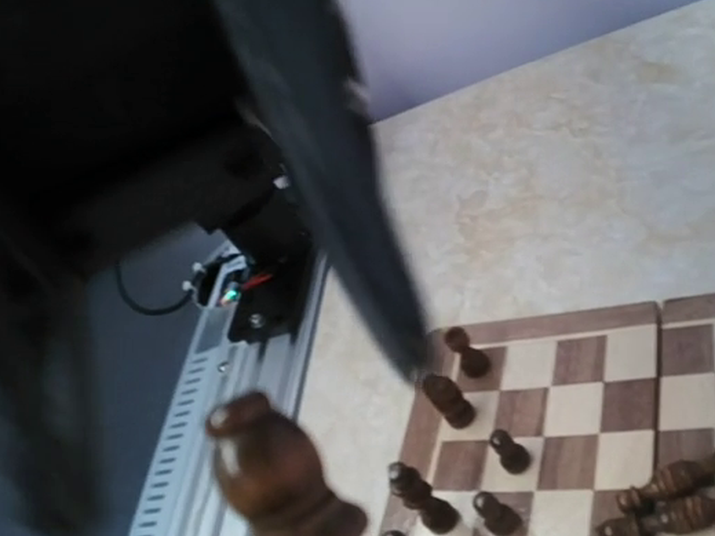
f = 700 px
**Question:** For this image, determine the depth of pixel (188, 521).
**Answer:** About 0.473 metres.

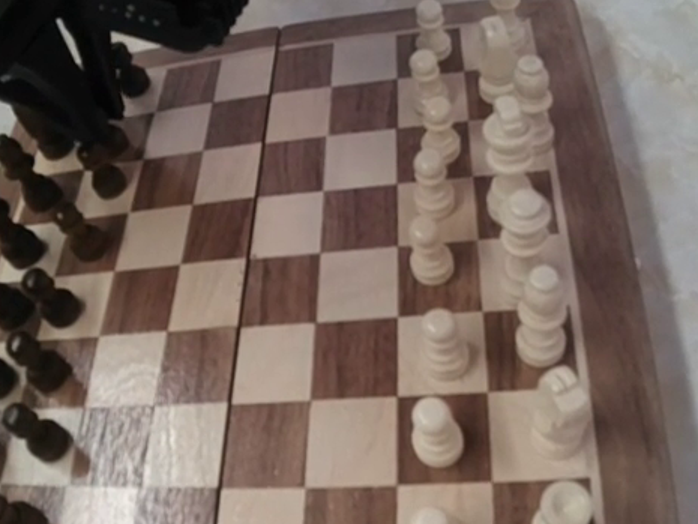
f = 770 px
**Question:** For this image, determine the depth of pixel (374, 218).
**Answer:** About 0.296 metres.

